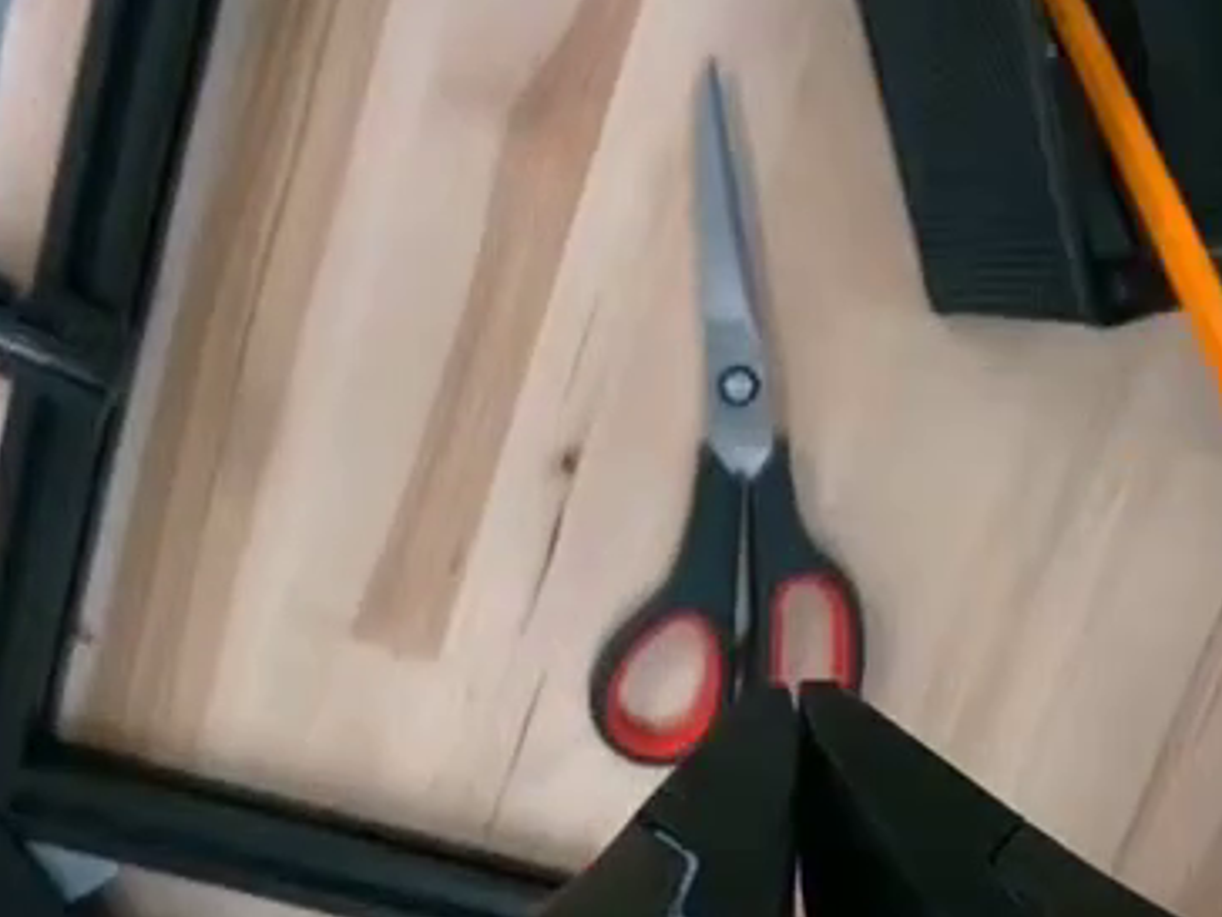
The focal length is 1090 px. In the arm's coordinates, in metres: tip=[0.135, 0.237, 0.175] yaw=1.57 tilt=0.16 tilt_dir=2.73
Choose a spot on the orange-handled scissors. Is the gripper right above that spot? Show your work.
Orange-handled scissors: at (740, 522)
Where the gripper would land: (713, 480)
Offset right in the image ≈ 0.007 m
Offset up in the image ≈ -0.012 m
Image right, in the arm's axes = (cos(yaw), sin(yaw)) = (cos(1.57), sin(1.57)) = (0.001, 1.000)
Image up, in the arm's axes = (-sin(yaw), cos(yaw)) = (-1.000, 0.001)
Move = offset right × image right + offset up × image up = 0.007 × (0.001, 1.000) + (-0.012) × (-1.000, 0.001) = (0.012, 0.007) m
Goal = tip + move = (0.135, 0.237) + (0.012, 0.007) = (0.147, 0.244) m
Distance to move = √(0.012² + 0.007²) = 0.014 m
Lined up (within 0.02 m)? 0.014 < 0.02, so yes
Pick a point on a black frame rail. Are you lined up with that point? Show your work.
Black frame rail: at (139, 179)
Where the gripper would land: (713, 480)
Offset right in the image ≈ -0.133 m
Offset up in the image ≈ 0.075 m
Image right, in the arm's axes = (cos(yaw), sin(yaw)) = (cos(1.57), sin(1.57)) = (0.001, 1.000)
Image up, in the arm's axes = (-sin(yaw), cos(yaw)) = (-1.000, 0.001)
Move = offset right × image right + offset up × image up = -0.133 × (0.001, 1.000) + 0.075 × (-1.000, 0.001) = (-0.075, -0.133) m
Goal = tip + move = (0.135, 0.237) + (-0.075, -0.133) = (0.060, 0.104) m
Distance to move = √((-0.075)² + (-0.133)²) = 0.153 m
Lined up (within 0.02 m)? 0.153 ≥ 0.02, so no
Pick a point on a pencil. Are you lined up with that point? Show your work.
Pencil: at (1163, 243)
Where the gripper would land: (713, 480)
Offset right in the image ≈ 0.083 m
Offset up in the image ≈ 0.056 m
Image right, in the arm's axes = (cos(yaw), sin(yaw)) = (cos(1.57), sin(1.57)) = (0.001, 1.000)
Image up, in the arm's axes = (-sin(yaw), cos(yaw)) = (-1.000, 0.001)
Move = offset right × image right + offset up × image up = 0.083 × (0.001, 1.000) + 0.056 × (-1.000, 0.001) = (-0.056, 0.083) m
Goal = tip + move = (0.135, 0.237) + (-0.056, 0.083) = (0.079, 0.320) m
Distance to move = √((-0.056)² + 0.083²) = 0.100 m
Lined up (within 0.02 m)? 0.100 ≥ 0.02, so no
